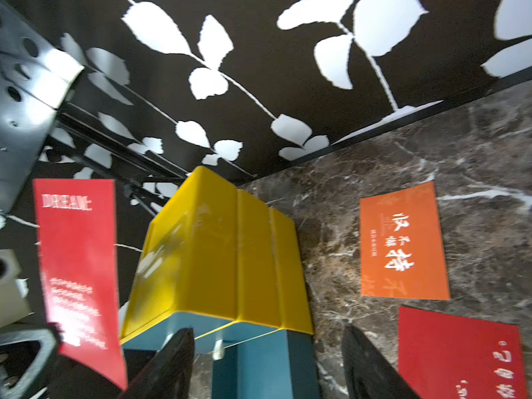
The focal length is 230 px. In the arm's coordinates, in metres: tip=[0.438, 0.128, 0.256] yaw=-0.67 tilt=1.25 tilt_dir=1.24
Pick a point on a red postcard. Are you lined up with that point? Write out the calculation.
Red postcard: pixel (460, 356)
Where the gripper would land if it went straight down: (435, 373)
Gap right in the picture ≈ 0.026 m
Gap up in the picture ≈ 0.012 m
Picture right, in the arm's axes = (cos(yaw), sin(yaw)) = (cos(-0.67), sin(-0.67)) = (0.784, -0.621)
Picture up, in the arm's axes = (-sin(yaw), cos(yaw)) = (0.621, 0.784)
Move = gap right × picture right + gap up × picture up = 0.026 × (0.784, -0.621) + 0.012 × (0.621, 0.784) = (0.028, -0.007) m
New position = tip + move = (0.438, 0.128) + (0.028, -0.007) = (0.466, 0.121) m
Length of the move = √(0.028² + (-0.007)²) = 0.029 m
Lined up (within 0.02 m)? 0.029 ≥ 0.02, so no
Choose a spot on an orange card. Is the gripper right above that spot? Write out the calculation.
Orange card: pixel (401, 242)
Where the gripper would land if it went straight down: (435, 373)
Gap right in the picture ≈ 0.013 m, after correcting for the viewing angle (in raw pixels, the point is left of the landing spot)
Gap up in the picture ≈ 0.137 m
Picture right, in the arm's axes = (cos(yaw), sin(yaw)) = (cos(-0.67), sin(-0.67)) = (0.784, -0.621)
Picture up, in the arm's axes = (-sin(yaw), cos(yaw)) = (0.621, 0.784)
Move = gap right × picture right + gap up × picture up = 0.013 × (0.784, -0.621) + 0.137 × (0.621, 0.784) = (0.095, 0.099) m
New position = tip + move = (0.438, 0.128) + (0.095, 0.099) = (0.533, 0.227) m
Length of the move = √(0.095² + 0.099²) = 0.137 m
Lined up (within 0.02 m)? 0.137 ≥ 0.02, so no
